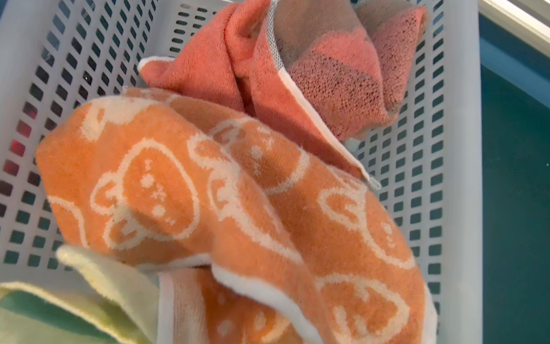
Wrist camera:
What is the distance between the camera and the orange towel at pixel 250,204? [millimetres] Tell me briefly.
From the lens, the orange towel at pixel 250,204 is about 124 mm away.
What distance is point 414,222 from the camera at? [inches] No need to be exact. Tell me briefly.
Point 414,222 appears at a camera distance of 7 in.
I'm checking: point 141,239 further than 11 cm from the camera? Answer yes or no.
yes
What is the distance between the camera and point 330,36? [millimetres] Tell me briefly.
The distance between the lens and point 330,36 is 203 mm.
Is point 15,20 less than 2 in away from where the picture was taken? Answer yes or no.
no
